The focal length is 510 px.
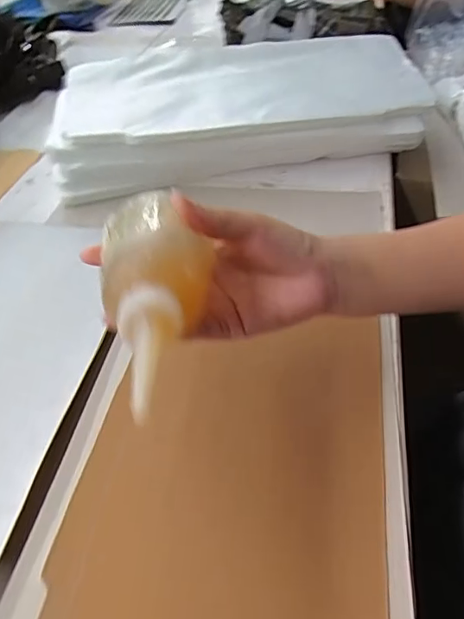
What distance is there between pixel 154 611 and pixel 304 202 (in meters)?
0.44

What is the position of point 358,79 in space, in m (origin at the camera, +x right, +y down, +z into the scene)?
(0.155, -0.283, 0.610)

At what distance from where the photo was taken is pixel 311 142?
1.862ft

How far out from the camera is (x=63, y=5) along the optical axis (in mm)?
1082

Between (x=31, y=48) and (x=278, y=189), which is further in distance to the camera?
(x=31, y=48)

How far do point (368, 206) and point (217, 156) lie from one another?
196 mm

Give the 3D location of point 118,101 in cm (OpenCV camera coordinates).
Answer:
(-12.9, -23.8, 56.8)

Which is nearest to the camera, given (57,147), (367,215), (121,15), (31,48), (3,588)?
(3,588)

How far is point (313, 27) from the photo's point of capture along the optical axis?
780 mm

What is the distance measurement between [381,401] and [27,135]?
653mm

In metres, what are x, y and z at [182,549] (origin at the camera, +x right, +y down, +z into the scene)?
(-0.030, 0.146, 0.330)

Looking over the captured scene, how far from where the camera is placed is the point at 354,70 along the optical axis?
61.8cm

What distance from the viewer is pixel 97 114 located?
1.784 ft

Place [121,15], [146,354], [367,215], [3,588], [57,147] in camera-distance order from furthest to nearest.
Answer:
1. [121,15]
2. [367,215]
3. [57,147]
4. [3,588]
5. [146,354]

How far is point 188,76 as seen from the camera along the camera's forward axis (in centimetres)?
59.1

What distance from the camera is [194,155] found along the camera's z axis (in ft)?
1.81

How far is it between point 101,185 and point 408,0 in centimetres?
103.0

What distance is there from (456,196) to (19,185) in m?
0.54

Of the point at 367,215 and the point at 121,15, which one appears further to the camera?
the point at 121,15

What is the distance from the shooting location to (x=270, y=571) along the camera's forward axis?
1.076 ft

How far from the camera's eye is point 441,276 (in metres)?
0.38

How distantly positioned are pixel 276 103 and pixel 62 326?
1.100ft

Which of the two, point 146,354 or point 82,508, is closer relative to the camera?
point 146,354
